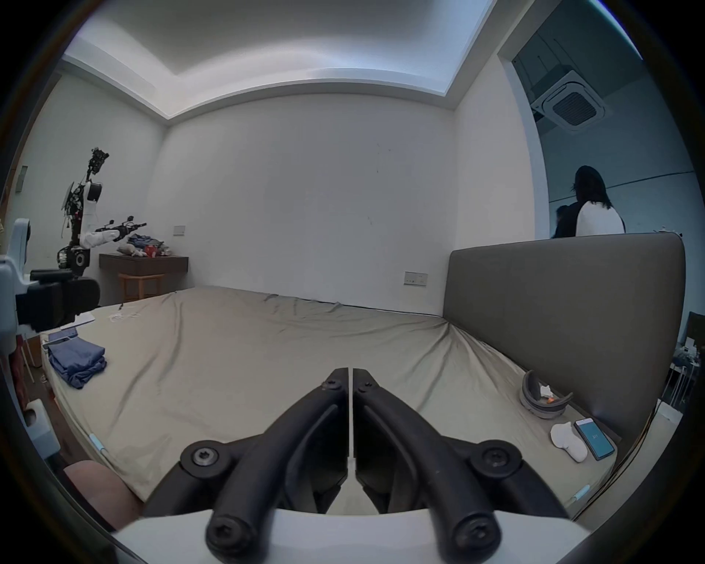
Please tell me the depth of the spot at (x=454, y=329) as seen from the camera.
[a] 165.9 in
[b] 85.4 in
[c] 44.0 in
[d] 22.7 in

c

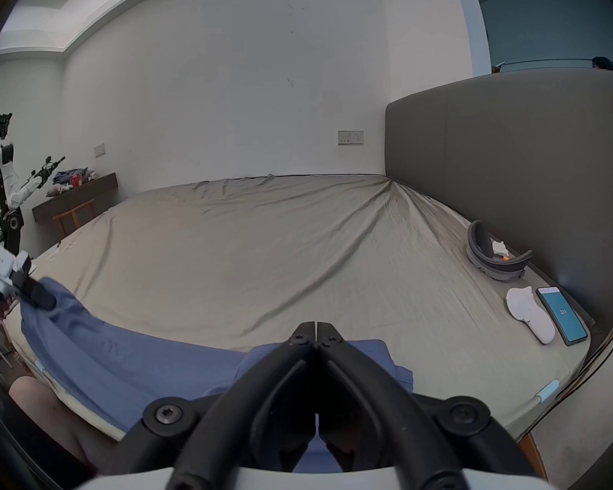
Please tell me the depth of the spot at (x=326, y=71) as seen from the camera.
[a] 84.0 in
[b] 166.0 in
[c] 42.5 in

c

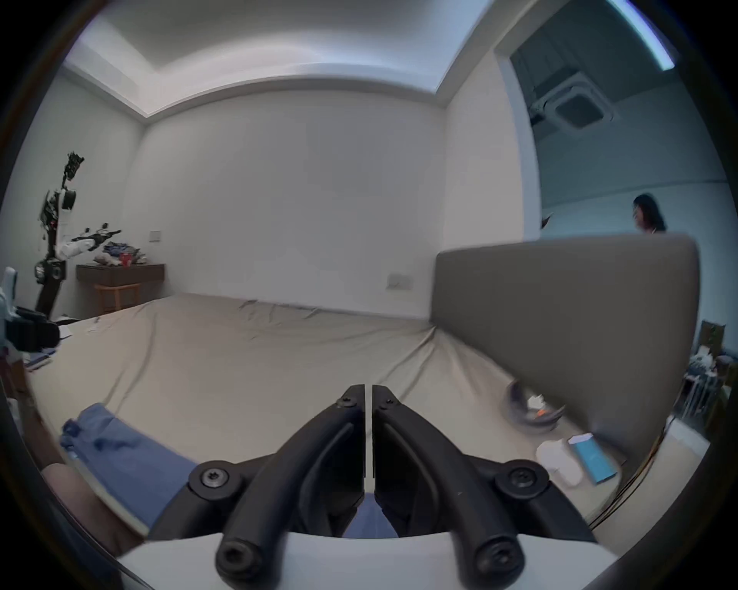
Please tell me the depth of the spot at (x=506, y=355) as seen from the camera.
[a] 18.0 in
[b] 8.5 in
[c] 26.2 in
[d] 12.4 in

c

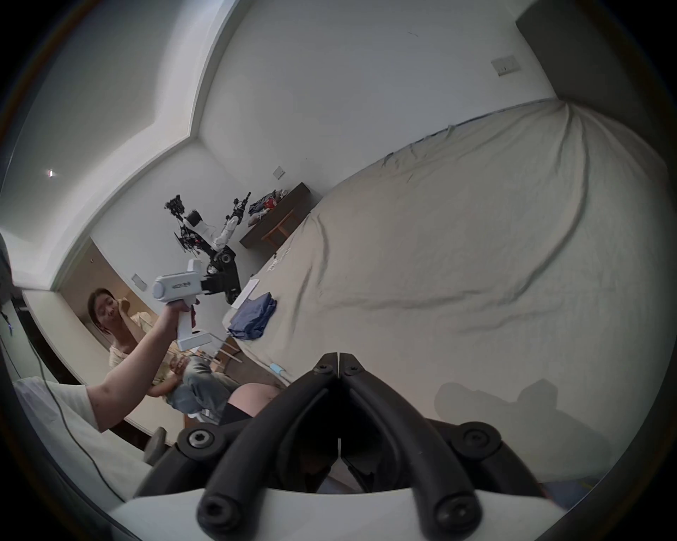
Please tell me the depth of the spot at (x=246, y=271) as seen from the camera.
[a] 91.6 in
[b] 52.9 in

a

